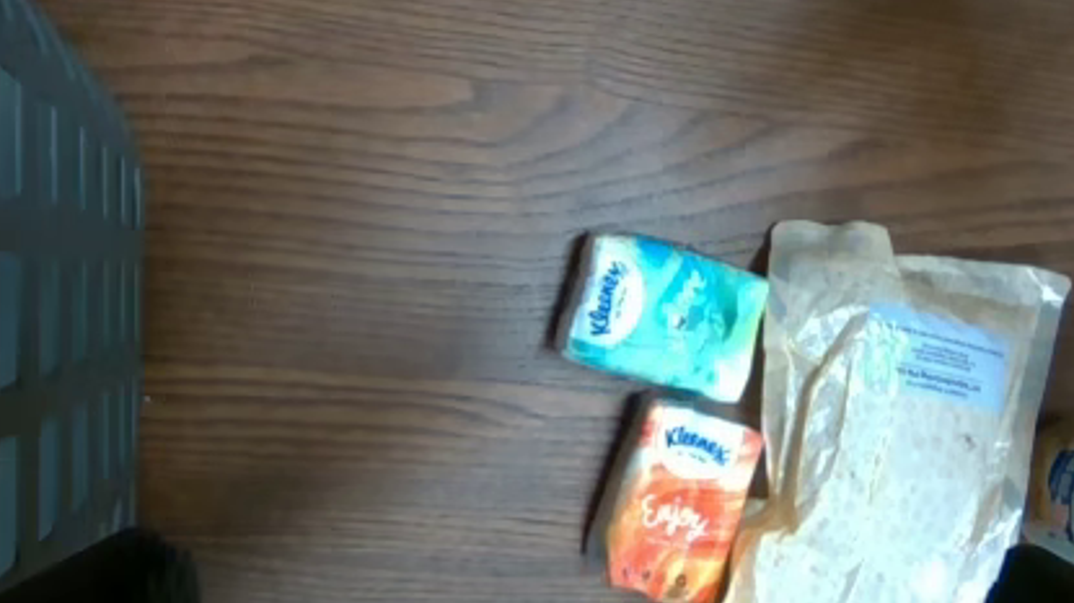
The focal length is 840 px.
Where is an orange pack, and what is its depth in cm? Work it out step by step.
Position in the image: (668, 516)
Endpoints: (647, 593), (700, 412)
Size in pixels = sqrt((700 - 647)^2 + (593 - 412)^2) = 189 px
Actual size ≈ 7.4 cm
Depth = focal length * actual size / size in pixels = 840 * 7.4 / 189 = 32.9 cm
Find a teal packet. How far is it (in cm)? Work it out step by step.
Position in the image: (663, 311)
Endpoints: (572, 290), (755, 338)
Size in pixels = sqrt((755 - 572)^2 + (338 - 290)^2) = 189 px
Actual size ≈ 7.6 cm
Depth = focal length * actual size / size in pixels = 840 * 7.6 / 189 = 33.8 cm
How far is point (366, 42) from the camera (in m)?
0.332
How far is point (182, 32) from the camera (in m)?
0.318
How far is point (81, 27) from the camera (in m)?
0.312
